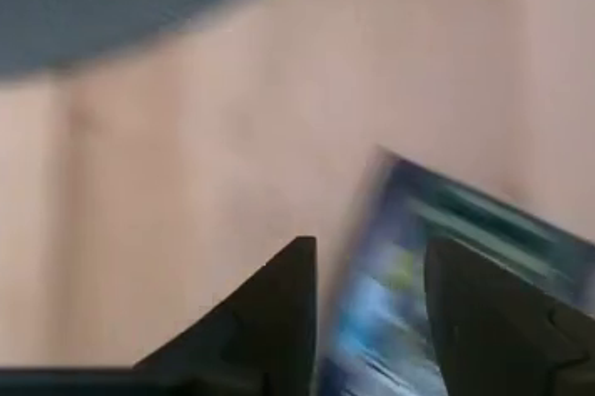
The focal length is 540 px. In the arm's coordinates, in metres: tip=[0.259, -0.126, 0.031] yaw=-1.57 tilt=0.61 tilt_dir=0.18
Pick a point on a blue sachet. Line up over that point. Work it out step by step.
Blue sachet: pixel (386, 303)
Going straight down, the gripper lands at: (378, 274)
Offset right in the image ≈ 0.002 m
Offset up in the image ≈ -0.007 m
Image right, in the arm's axes = (cos(yaw), sin(yaw)) = (cos(-1.57), sin(-1.57)) = (0.001, -1.000)
Image up, in the arm's axes = (-sin(yaw), cos(yaw)) = (1.000, 0.001)
Move = offset right × image right + offset up × image up = 0.002 × (0.001, -1.000) + (-0.007) × (1.000, 0.001) = (-0.007, -0.002) m
Goal = tip + move = (0.259, -0.126) + (-0.007, -0.002) = (0.252, -0.128) m
Distance to move = √((-0.007)² + (-0.002)²) = 0.007 m
Lined up before moving (within 0.02 m)? 0.007 < 0.02, so yes
